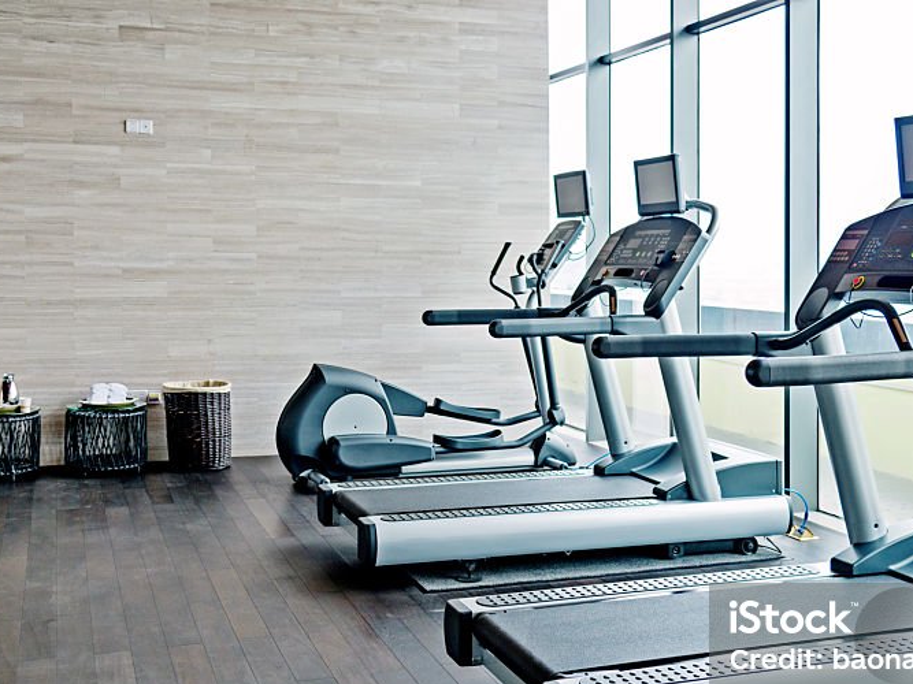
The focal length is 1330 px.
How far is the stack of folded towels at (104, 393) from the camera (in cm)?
720.7
